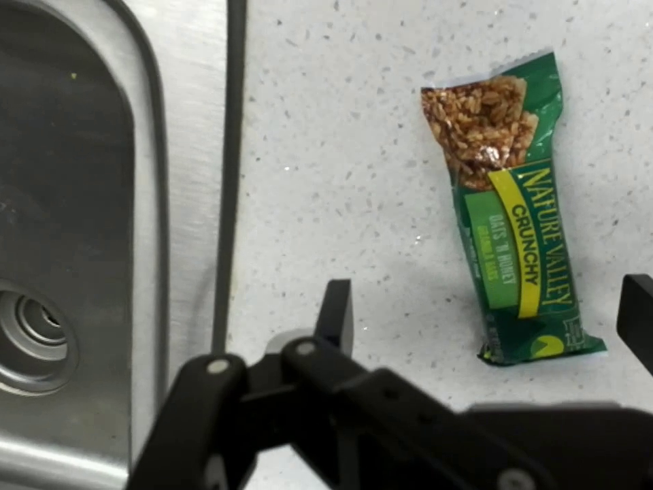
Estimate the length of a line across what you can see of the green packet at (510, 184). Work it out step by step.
Real size ≈ 12.1 cm
Edge pixels: (487, 79), (549, 357)
Apparent size = √((549 - 487)² + (357 - 79)²) = 285 px
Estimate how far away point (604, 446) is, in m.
0.088
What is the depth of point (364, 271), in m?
0.234
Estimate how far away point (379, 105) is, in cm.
20.6
